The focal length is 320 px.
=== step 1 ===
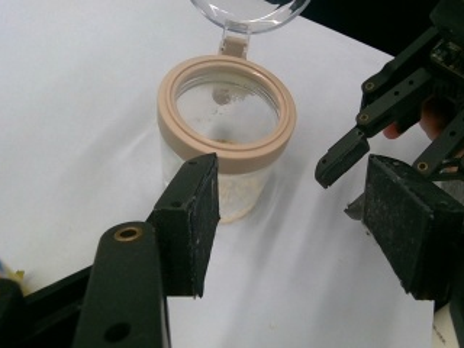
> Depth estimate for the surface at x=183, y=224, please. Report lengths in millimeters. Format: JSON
{"result_mm": 73}
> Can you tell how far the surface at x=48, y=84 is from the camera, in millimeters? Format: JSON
{"result_mm": 288}
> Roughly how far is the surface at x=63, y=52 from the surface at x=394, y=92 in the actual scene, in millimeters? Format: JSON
{"result_mm": 293}
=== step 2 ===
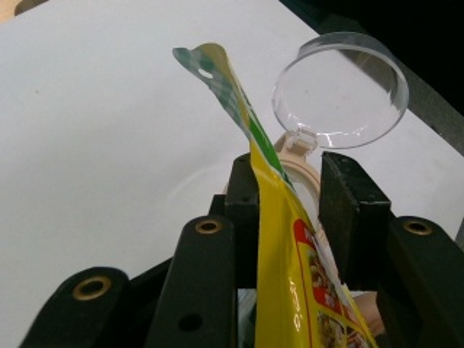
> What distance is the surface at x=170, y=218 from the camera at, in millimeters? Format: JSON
{"result_mm": 287}
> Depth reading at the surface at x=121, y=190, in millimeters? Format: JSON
{"result_mm": 287}
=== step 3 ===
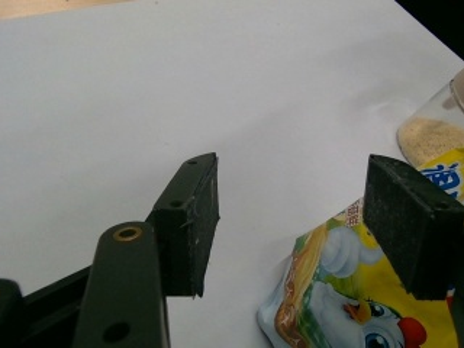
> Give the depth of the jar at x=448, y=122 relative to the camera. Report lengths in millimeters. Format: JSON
{"result_mm": 275}
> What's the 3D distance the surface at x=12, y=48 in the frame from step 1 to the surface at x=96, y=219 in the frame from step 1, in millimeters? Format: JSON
{"result_mm": 191}
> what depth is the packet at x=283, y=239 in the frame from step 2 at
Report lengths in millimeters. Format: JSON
{"result_mm": 75}
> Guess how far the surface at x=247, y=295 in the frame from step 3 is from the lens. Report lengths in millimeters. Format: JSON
{"result_mm": 205}
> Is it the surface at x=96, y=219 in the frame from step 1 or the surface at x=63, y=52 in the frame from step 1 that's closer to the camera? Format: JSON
{"result": "surface at x=96, y=219 in the frame from step 1"}
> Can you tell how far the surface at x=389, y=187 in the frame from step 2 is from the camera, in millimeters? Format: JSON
{"result_mm": 352}
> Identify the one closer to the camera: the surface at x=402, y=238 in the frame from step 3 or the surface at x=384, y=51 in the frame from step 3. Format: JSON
{"result": "surface at x=402, y=238 in the frame from step 3"}
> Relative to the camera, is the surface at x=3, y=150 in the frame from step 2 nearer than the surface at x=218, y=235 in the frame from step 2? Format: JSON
{"result": false}
